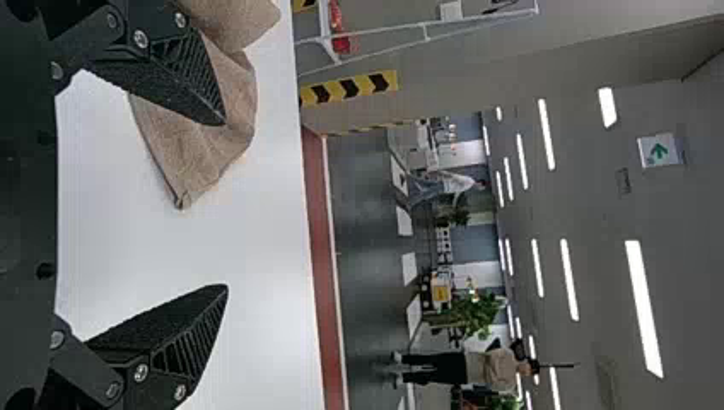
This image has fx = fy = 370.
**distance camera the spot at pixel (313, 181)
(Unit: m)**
2.92 meters

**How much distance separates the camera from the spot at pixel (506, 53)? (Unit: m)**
2.07 meters

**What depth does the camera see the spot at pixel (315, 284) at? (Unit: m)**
2.71 meters

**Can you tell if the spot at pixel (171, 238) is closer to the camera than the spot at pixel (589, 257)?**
Yes

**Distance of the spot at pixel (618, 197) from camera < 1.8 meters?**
No

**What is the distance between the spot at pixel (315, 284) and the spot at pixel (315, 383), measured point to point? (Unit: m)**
2.19 meters

